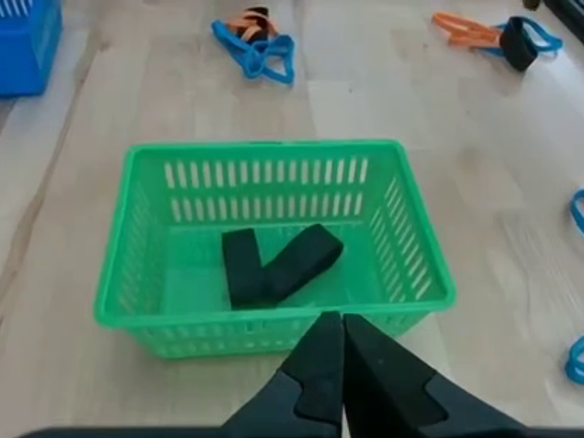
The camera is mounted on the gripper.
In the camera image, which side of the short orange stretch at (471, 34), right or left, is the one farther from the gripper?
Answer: Right.
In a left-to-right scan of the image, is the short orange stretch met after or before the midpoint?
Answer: After.
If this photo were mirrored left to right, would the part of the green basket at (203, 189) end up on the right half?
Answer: Yes.
